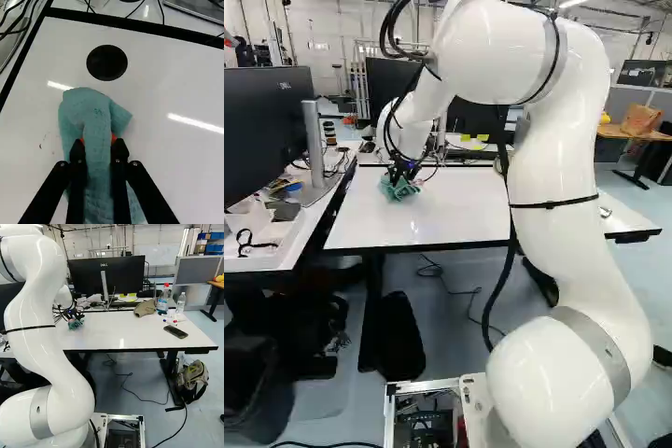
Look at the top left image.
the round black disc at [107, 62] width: 4 inches
